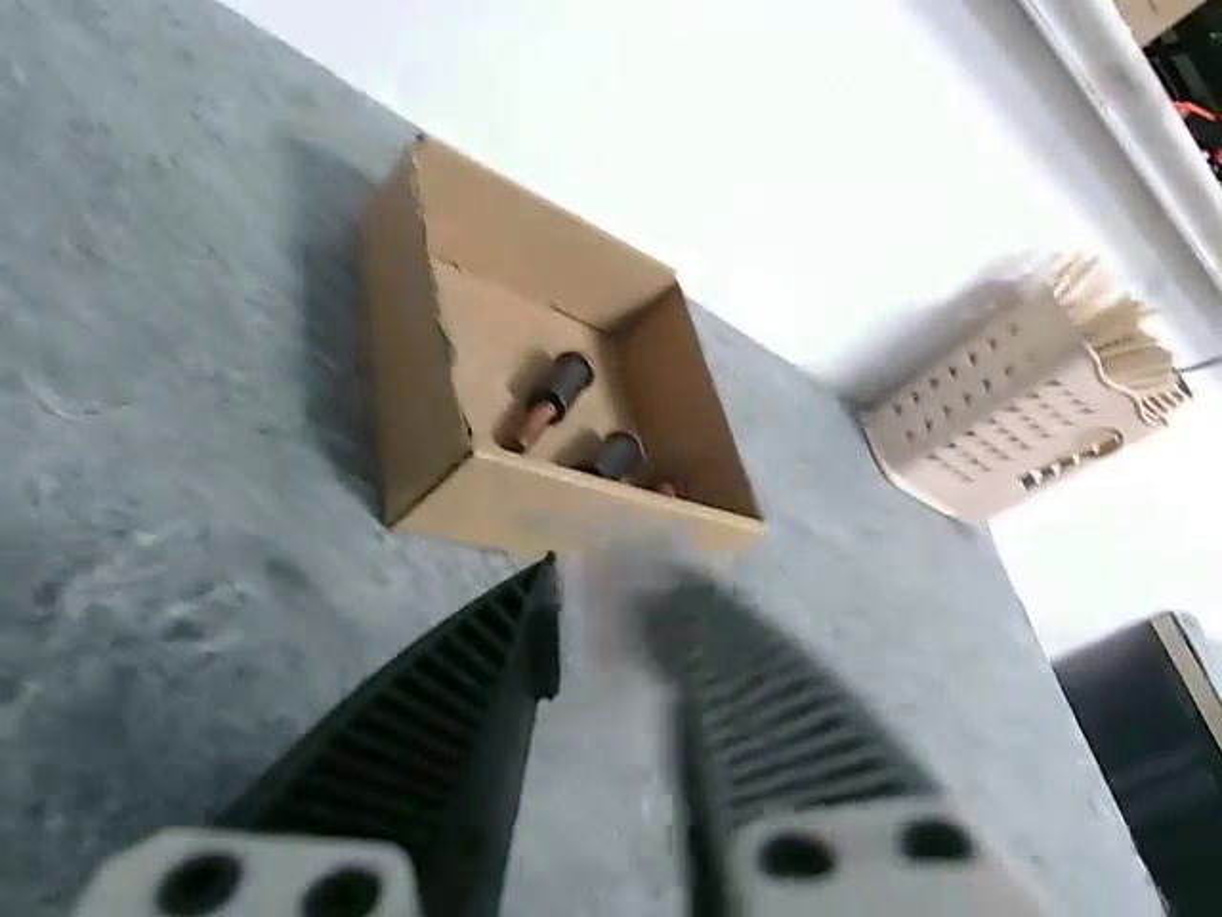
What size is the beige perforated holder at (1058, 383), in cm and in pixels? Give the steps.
Real size ≈ 21.1 cm
Edges: (881, 467), (1143, 329)
Size in pixels = sqrt((1143 - 881)^2 + (467 - 329)^2) = 296 px
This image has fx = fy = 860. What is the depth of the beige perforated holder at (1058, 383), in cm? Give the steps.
Distance = focal length * real size / size in pixels = 860 * 21.1 / 296 = 61.3 cm
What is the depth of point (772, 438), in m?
0.54
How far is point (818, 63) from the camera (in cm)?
46.3
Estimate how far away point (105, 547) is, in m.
0.22
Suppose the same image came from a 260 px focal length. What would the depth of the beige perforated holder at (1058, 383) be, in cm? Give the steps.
Distance = focal length * real size / size in pixels = 260 * 21.1 / 296 = 18.5 cm
